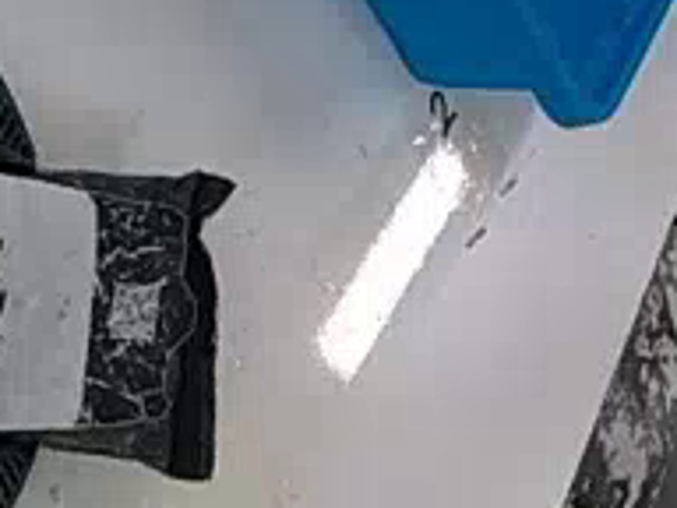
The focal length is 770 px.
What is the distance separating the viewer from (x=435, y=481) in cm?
32.6

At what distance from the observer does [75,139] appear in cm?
22.4

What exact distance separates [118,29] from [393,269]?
14.1cm

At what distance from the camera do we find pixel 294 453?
10.74 inches

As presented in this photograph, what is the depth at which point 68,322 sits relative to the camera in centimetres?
17.7

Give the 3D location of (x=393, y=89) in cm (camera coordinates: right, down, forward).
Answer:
(2.2, -6.7, 32.2)

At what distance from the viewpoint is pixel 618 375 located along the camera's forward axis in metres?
2.045

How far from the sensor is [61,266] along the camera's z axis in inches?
6.96

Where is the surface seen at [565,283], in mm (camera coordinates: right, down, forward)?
(118, 16, 408)

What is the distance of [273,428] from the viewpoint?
10.50 inches

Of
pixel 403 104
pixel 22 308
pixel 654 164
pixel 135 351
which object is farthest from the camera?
pixel 654 164

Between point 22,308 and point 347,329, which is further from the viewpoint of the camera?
point 347,329

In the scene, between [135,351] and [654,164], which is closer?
[135,351]

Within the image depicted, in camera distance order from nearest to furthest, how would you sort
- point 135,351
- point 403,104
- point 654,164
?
point 135,351 → point 403,104 → point 654,164

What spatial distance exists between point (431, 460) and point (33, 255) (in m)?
0.208

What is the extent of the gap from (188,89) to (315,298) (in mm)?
88

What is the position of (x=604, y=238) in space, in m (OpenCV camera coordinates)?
(0.148, -0.008, 0.440)

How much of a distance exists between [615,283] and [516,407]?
0.120 m

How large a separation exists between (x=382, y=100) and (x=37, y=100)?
5.73 inches

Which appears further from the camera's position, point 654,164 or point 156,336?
point 654,164

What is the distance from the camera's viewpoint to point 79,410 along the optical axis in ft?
0.586

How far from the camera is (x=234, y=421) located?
256 mm

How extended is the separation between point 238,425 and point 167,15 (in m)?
0.137
